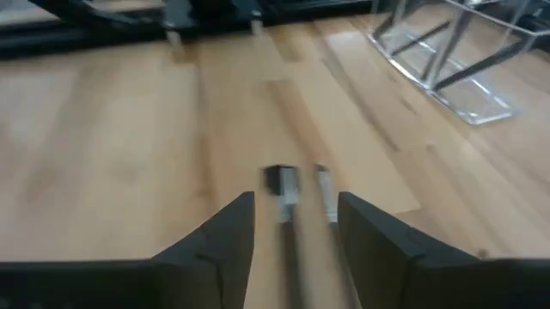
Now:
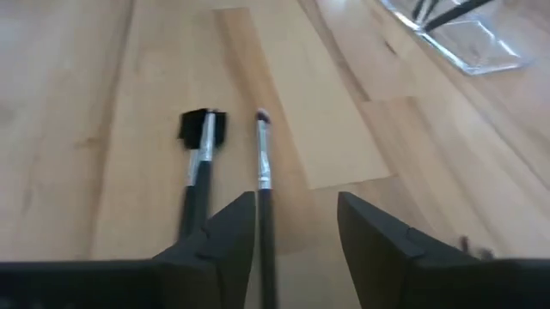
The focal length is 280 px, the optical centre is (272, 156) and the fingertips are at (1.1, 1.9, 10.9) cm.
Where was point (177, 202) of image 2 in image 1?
[275, 235]
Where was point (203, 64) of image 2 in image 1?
[267, 128]
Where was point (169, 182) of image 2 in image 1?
[266, 221]
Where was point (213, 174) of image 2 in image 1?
[296, 214]
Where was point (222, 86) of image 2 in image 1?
[285, 145]
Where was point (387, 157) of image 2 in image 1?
[417, 194]
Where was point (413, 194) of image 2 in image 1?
[441, 221]
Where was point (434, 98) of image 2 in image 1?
[447, 145]
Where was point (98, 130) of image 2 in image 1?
[202, 183]
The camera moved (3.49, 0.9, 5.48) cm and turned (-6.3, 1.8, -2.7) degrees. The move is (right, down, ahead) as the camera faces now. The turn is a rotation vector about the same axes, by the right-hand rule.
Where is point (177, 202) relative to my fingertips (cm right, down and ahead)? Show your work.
In image 1: (275, 235)
Lens distortion: small
With the camera's turn undone = (275, 235) rotated by (6.3, -1.8, 2.7) degrees = (263, 203)
Disparity in x = 263 − 177 = 86 px
Pixels from centre = 263 − 272 = -9 px
Depth = (focal length × move right − pixels from centre × move ahead) / disparity = (280 × 3.49 − (-9) × 5.48) / 86 = (977.2 − (-49.32)) / 86 = 1026.52 / 86 = 11.9 cm
Right of the camera = (x − centre x) × depth / focal length = (177 − 272) × 11.9 / 280 = -4.0 cm
Down from the camera = (y − centre y) × depth / focal length = (202 − 156) × 11.9 / 280 = 2.0 cm
From the fingertips = (right, down, depth) − fingertips = (-4.0, 2.0, 11.9) − (1.1, 1.9, 10.9) = (-5.1, 0.1, 1.0) cm
Between the fingers? no
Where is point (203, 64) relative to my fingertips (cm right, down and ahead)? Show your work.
In image 1: (267, 128)
Lens distortion: small
With the camera's turn undone = (267, 128) rotated by (6.3, -1.8, 2.7) degrees = (260, 96)
Disparity in x = 260 − 203 = 57 px
Pixels from centre = 260 − 272 = -12 px
Depth = (focal length × move right − pixels from centre × move ahead) / disparity = (280 × 3.49 − (-12) × 5.48) / 57 = (977.2 − (-65.76)) / 57 = 1042.96 / 57 = 18.3 cm
Right of the camera = (x − centre x) × depth / focal length = (203 − 272) × 18.3 / 280 = -4.5 cm
Down from the camera = (y − centre y) × depth / focal length = (64 − 156) × 18.3 / 280 = -6.0 cm
From the fingertips = (right, down, depth) − fingertips = (-4.5, -6.0, 18.3) − (1.1, 1.9, 10.9) = (-5.6, -7.9, 7.4) cm
Between the fingers? no
